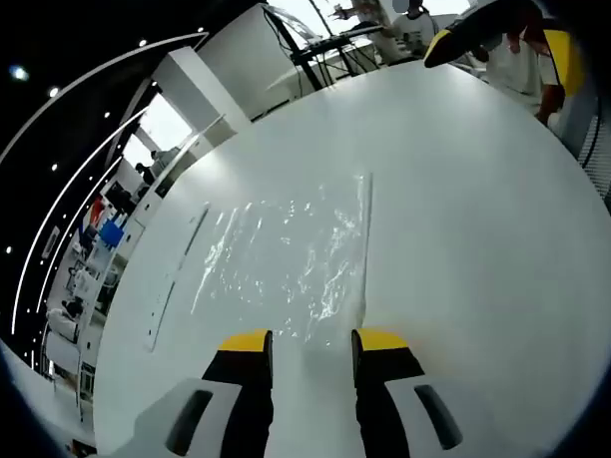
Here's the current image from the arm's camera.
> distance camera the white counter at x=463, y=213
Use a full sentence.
The white counter at x=463, y=213 lies at roughly 13.3 centimeters from the camera.
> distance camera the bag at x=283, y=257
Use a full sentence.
The bag at x=283, y=257 lies at roughly 20.6 centimeters from the camera.
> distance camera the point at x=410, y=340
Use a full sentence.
The point at x=410, y=340 lies at roughly 10.6 centimeters from the camera.
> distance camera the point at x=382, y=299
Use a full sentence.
The point at x=382, y=299 lies at roughly 13.3 centimeters from the camera.
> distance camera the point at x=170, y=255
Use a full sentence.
The point at x=170, y=255 lies at roughly 38.3 centimeters from the camera.
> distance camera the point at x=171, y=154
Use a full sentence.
The point at x=171, y=154 lies at roughly 339.8 centimeters from the camera.
